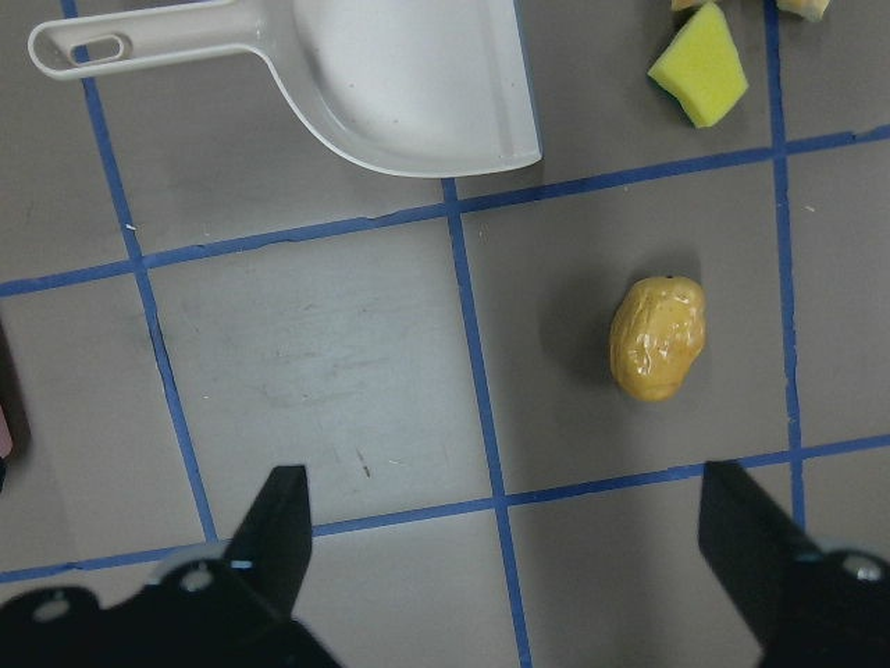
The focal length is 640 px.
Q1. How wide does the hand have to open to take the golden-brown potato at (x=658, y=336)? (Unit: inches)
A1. ~2.5 in

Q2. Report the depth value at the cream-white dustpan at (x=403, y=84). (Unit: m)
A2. ~0.441 m

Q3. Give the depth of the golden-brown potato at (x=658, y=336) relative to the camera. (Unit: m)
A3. ~0.442 m

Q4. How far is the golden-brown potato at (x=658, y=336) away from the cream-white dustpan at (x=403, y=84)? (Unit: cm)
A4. ~24.6 cm

